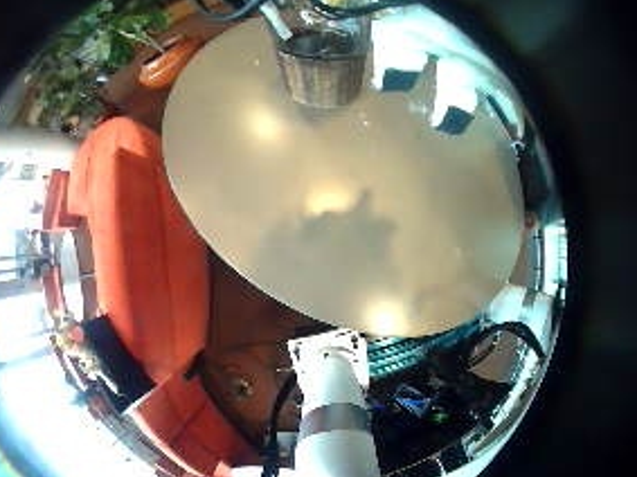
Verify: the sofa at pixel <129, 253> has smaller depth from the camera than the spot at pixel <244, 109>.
No
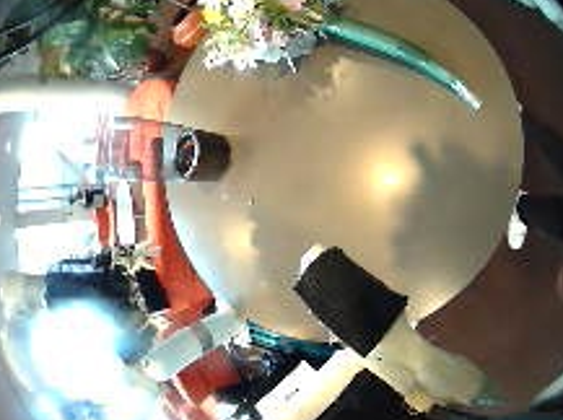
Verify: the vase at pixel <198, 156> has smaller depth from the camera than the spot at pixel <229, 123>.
Yes
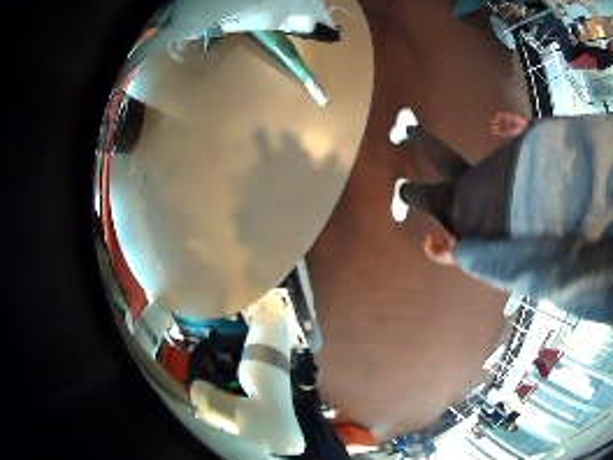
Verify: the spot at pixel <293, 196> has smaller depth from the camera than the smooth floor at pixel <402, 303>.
Yes
